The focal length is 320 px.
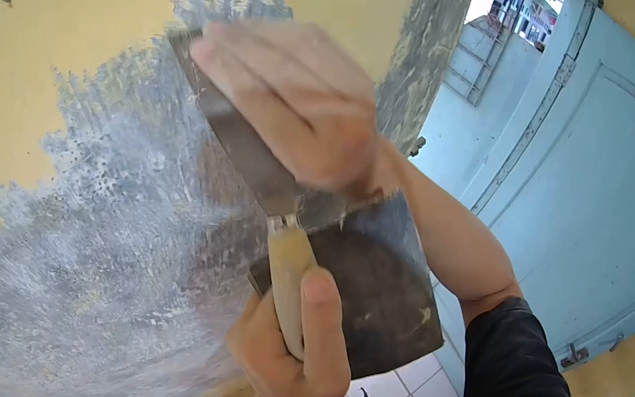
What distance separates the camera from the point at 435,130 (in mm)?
1443

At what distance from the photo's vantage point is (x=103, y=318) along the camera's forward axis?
11.16 inches

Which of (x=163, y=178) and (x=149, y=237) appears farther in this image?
(x=149, y=237)

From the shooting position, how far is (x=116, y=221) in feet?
0.70

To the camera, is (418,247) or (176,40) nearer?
(176,40)

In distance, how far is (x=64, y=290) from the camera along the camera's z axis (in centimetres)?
21.9

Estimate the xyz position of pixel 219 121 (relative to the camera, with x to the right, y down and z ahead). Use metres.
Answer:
(-0.050, -0.042, 0.157)

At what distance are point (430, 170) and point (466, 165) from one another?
0.732ft

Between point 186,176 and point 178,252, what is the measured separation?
3.93 inches

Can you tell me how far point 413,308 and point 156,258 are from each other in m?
0.24

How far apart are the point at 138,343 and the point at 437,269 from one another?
422 mm

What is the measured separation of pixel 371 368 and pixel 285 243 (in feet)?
0.47

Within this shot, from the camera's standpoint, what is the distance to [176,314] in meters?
0.38

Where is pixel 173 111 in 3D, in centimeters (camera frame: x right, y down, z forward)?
(-9.1, -6.0, 18.6)

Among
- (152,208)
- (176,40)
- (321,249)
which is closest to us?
(176,40)

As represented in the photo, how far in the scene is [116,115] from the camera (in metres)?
0.16

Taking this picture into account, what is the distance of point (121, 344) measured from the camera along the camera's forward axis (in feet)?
1.14

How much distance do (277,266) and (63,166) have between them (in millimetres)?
152

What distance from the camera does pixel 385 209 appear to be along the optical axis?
20.0cm

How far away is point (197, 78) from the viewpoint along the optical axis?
5.98 inches

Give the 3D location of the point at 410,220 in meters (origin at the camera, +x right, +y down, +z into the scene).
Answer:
(0.063, 0.013, 0.205)

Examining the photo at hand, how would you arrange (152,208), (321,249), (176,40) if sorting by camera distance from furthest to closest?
(152,208) > (321,249) > (176,40)
